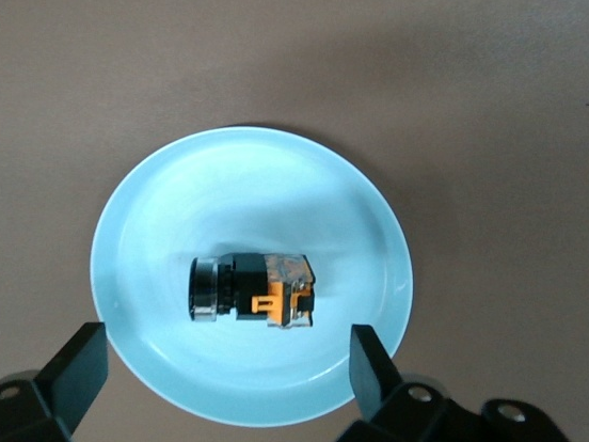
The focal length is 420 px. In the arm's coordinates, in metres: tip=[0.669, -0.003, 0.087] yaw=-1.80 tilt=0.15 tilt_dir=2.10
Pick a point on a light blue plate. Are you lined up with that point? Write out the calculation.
Light blue plate: pixel (221, 191)
Spot straight below the gripper: (244, 292)
Offset right in the picture: about -0.017 m
Offset up in the picture: about 0.046 m
Picture right, in the arm's axes = (cos(yaw), sin(yaw)) = (cos(-1.80), sin(-1.80)) = (-0.227, -0.974)
Picture up, in the arm's axes = (-sin(yaw), cos(yaw)) = (0.974, -0.227)
Move = offset right * picture right + offset up * picture up = -0.017 * (-0.227, -0.974) + 0.046 * (0.974, -0.227) = (0.049, 0.006) m
New position = tip + move = (0.669, -0.003) + (0.049, 0.006) = (0.718, 0.003) m
Distance to move = sqrt(0.049^2 + 0.006^2) = 0.049 m
Lined up (within 0.02 m)? 0.049 >= 0.02, so no
